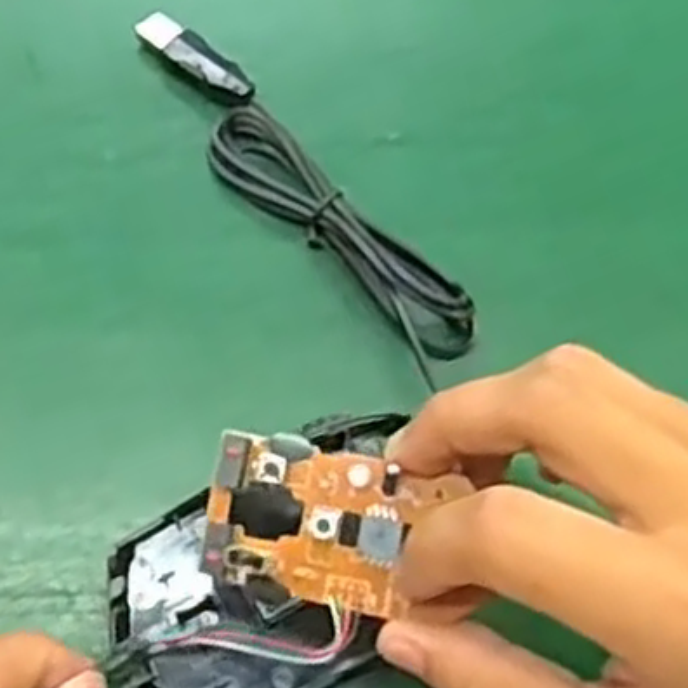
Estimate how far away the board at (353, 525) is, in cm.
27.9
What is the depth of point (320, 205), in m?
0.360
